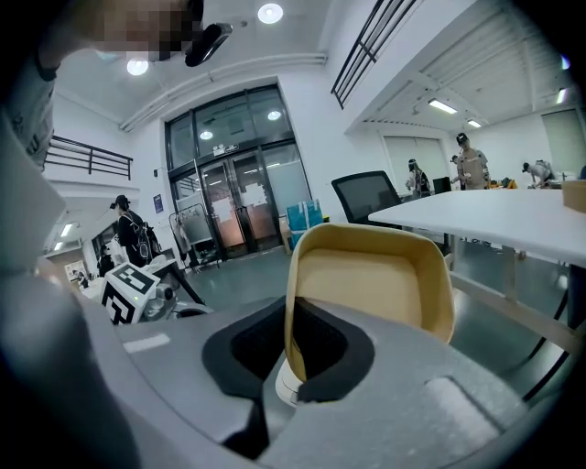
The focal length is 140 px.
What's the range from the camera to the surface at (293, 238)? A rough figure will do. The camera is separated from the surface at (293, 238) by 7ft.
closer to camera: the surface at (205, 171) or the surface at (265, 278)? For the surface at (205, 171) versus the surface at (265, 278), closer to the camera is the surface at (265, 278).
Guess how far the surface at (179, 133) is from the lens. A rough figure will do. The distance between the camera and the surface at (179, 133) comes out to 9ft.
